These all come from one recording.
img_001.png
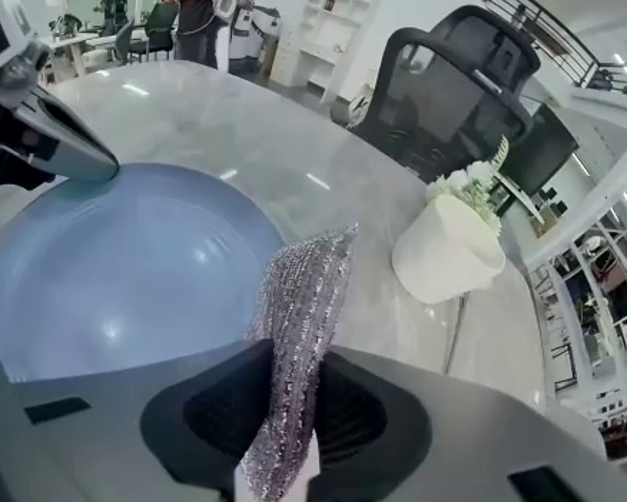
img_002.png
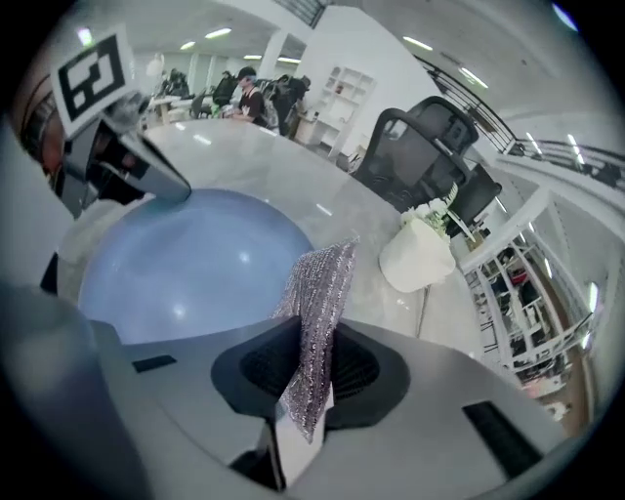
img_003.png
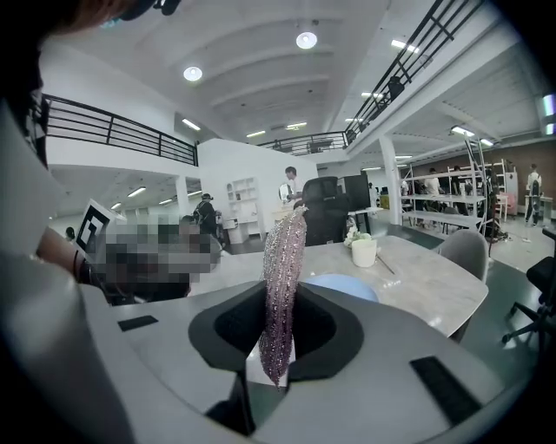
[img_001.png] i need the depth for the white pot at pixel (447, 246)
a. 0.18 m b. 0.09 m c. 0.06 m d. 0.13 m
a
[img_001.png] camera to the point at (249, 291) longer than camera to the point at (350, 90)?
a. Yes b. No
b
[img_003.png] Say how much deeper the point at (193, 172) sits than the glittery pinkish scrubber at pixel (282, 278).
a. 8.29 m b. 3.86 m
b
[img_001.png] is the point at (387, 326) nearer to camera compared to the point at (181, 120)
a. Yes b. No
a
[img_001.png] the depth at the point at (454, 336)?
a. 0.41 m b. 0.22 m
b
